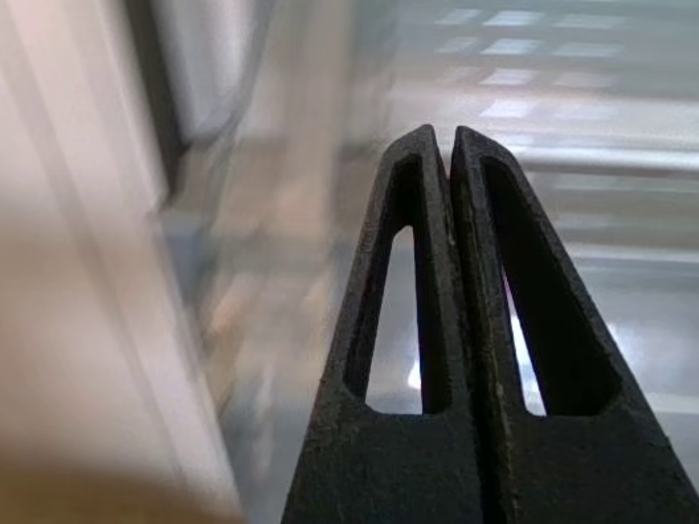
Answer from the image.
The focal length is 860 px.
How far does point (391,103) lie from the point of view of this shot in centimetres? 47.3 cm
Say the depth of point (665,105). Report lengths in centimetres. 46.6 cm
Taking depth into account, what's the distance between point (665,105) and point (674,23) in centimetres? 5.3 cm
